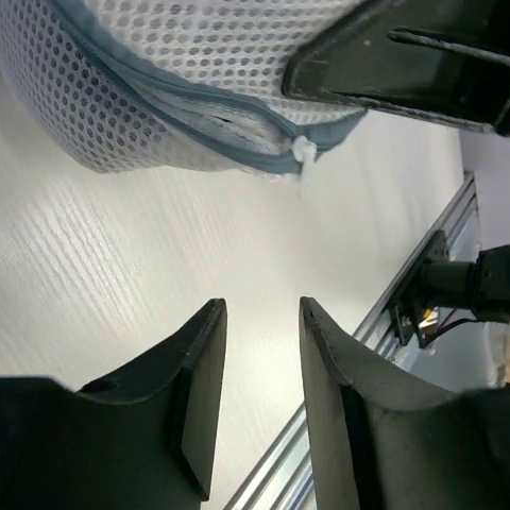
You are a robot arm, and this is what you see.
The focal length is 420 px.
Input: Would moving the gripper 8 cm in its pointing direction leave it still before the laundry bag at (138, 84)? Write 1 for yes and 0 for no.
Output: 0
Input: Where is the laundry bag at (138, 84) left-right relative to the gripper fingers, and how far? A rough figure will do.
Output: left by 4 cm
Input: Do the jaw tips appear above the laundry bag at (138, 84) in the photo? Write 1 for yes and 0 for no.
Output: 0
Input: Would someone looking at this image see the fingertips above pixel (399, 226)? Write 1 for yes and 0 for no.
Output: 0
